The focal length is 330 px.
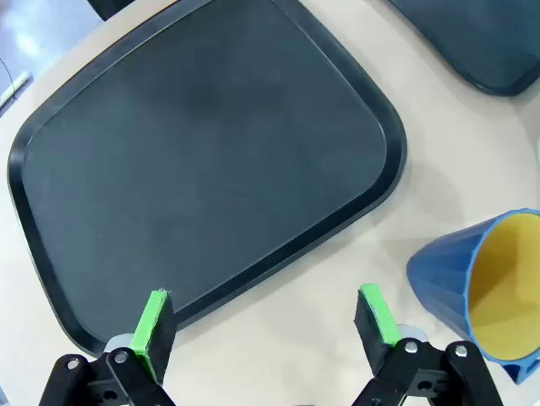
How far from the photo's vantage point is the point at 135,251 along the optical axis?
25.9 centimetres

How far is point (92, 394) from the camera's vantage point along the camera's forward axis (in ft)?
0.27

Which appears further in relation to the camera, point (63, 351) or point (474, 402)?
point (63, 351)

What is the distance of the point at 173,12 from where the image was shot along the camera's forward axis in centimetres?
28.1

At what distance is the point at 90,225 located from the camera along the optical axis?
26.7cm

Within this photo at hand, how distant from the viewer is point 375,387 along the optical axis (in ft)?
0.25

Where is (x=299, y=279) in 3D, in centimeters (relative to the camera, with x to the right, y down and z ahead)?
(2.2, 5.9, 24.9)

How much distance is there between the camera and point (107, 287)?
0.26 meters

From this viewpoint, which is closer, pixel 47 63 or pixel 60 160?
pixel 60 160

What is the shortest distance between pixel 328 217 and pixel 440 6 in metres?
0.25

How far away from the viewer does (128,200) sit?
0.27 meters

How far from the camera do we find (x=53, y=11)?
1407mm

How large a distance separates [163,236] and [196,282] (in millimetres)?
46

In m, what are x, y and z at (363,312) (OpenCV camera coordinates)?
(0.038, 0.044, 0.123)

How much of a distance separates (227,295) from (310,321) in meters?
0.07

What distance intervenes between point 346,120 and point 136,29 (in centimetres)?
22.3

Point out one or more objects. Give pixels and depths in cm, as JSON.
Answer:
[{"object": "mug", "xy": [488, 291], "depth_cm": 19.8}]
